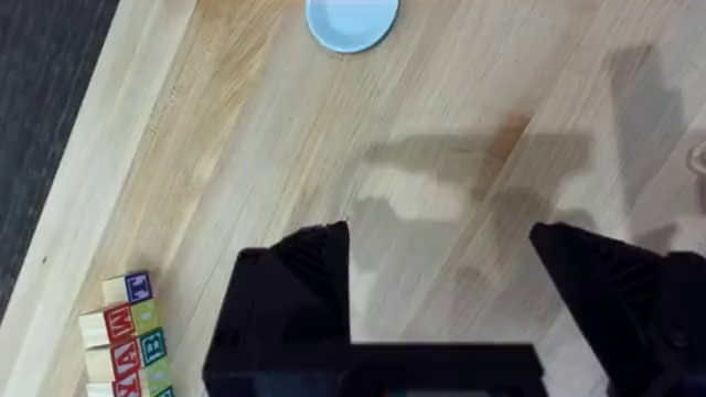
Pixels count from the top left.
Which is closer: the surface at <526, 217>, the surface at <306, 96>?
the surface at <526, 217>
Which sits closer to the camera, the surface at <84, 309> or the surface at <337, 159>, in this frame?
the surface at <337, 159>
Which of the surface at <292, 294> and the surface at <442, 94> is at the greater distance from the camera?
the surface at <442, 94>
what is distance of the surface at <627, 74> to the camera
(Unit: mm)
284 millimetres
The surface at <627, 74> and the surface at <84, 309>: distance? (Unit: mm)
560 millimetres
